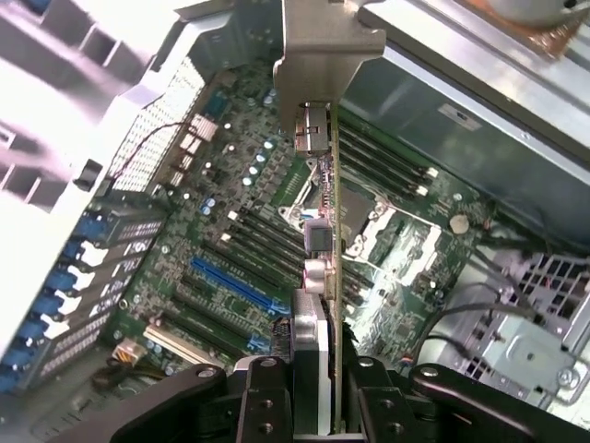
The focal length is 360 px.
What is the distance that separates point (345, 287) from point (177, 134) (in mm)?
215

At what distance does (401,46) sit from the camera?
21.2 centimetres

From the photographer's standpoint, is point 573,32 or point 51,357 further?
point 573,32

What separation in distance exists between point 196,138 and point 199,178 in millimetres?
44

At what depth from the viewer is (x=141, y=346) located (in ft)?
1.21

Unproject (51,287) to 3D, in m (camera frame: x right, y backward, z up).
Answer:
(-0.168, -0.249, -0.043)

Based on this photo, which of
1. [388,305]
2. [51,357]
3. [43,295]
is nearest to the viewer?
[43,295]

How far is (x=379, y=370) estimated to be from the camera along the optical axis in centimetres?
10.5

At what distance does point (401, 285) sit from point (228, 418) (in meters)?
0.30

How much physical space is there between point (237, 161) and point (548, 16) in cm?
34.2

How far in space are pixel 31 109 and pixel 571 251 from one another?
56.5cm

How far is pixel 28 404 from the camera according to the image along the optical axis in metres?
0.26

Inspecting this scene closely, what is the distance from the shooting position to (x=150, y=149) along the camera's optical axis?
291mm

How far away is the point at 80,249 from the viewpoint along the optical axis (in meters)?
0.26

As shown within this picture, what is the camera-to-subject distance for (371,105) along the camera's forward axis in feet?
1.07

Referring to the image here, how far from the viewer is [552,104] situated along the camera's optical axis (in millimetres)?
378

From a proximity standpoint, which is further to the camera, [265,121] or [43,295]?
[265,121]

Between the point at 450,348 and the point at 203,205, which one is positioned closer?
the point at 203,205

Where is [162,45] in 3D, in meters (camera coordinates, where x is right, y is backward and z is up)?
(-0.082, -0.225, 0.113)

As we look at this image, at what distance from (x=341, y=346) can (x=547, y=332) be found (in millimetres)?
267

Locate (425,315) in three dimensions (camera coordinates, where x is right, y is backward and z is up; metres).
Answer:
(0.135, -0.372, -0.092)

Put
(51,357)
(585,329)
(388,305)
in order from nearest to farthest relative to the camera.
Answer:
(51,357)
(585,329)
(388,305)

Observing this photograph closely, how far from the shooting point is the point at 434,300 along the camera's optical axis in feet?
1.21
